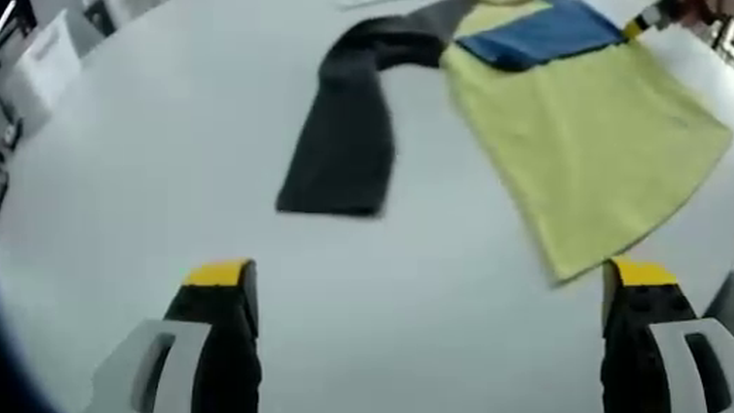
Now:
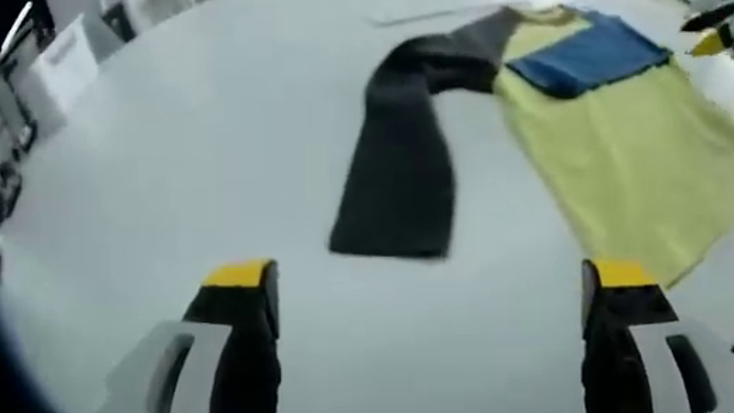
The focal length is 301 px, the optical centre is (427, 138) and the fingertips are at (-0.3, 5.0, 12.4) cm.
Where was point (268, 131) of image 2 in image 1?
[232, 109]
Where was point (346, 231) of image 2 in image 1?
[292, 193]
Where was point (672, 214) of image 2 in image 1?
[623, 183]
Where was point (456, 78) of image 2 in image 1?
[407, 54]
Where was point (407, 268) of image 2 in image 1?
[344, 225]
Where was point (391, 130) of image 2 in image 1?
[339, 101]
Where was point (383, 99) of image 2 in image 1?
[334, 74]
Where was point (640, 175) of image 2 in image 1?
[586, 144]
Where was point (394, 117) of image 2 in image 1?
[342, 90]
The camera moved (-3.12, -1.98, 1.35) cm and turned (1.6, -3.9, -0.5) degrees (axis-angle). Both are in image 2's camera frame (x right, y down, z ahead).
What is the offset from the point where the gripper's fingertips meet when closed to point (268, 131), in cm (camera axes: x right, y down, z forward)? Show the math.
Match in image 1: (232, 109)
Lens distortion: too large to triangulate
Depth ~ 28.1 cm
Right of the camera ~ -16.5 cm
Down from the camera ~ -0.7 cm
From the fingertips = (right, down, depth) - fingertips = (-16.5, -0.7, 28.1) - (-0.3, 5.0, 12.4) = (-16.2, -5.7, 15.7) cm
Between the fingers? no
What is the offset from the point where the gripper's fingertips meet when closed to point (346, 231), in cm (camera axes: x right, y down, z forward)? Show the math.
Match in image 1: (292, 193)
Lens distortion: small
Corrected for the turn = (292, 193) rotated by (-1.6, 3.9, 0.5) degrees = (315, 199)
Shift in y = 199 - 231 = -32 px
Pixels from centre = 199 - 138 = 61 px
Depth = (focal length * move down - pixels from centre * move ahead) / shift = (301 * (-1.98) - 61 * 1.35) / (-32) = (-595.98 - 82.35) / (-32) = -678.33 / (-32) = 21.2 cm
Right of the camera ~ -6.1 cm
Down from the camera ~ 7.0 cm
From the fingertips = (right, down, depth) - fingertips = (-6.1, 7.0, 21.2) - (-0.3, 5.0, 12.4) = (-5.8, 2.0, 8.8) cm
Between the fingers? no
